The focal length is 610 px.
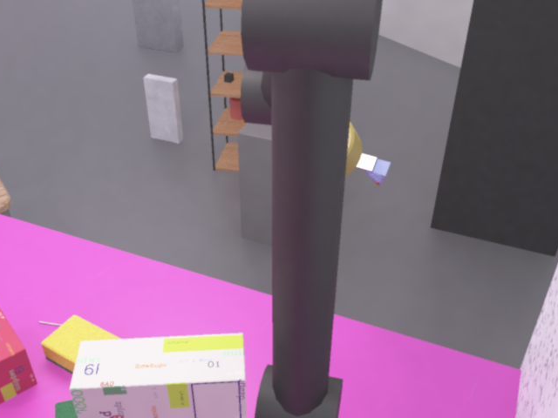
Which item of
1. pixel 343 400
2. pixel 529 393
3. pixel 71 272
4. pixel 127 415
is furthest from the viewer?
pixel 71 272

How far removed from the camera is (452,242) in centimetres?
232.8

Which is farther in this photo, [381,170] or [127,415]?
[381,170]

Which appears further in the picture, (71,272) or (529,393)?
(71,272)

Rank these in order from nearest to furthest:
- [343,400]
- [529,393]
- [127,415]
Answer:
[127,415], [529,393], [343,400]

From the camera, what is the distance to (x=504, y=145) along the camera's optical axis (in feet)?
6.901

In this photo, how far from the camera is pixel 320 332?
0.566 meters

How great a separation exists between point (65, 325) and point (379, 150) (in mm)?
2229

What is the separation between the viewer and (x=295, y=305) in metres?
0.542

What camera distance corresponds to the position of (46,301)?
0.936 meters

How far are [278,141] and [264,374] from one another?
1.013 feet

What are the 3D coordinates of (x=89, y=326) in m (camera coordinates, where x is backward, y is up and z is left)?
(-0.850, -0.167, 0.269)

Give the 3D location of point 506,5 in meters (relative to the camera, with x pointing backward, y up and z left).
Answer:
(-1.862, 0.612, -0.684)

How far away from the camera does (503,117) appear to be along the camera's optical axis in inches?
80.74

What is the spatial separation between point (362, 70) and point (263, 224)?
1.861 metres

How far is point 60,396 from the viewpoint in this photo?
31.17 inches

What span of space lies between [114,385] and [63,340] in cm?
30.6

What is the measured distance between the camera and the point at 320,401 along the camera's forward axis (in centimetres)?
63.2

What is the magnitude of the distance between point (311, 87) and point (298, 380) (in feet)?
1.022

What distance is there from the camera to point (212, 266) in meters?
2.199

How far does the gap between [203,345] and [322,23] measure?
0.349 m

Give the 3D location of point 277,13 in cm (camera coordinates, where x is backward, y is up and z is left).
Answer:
(-38.6, 12.4, 0.1)
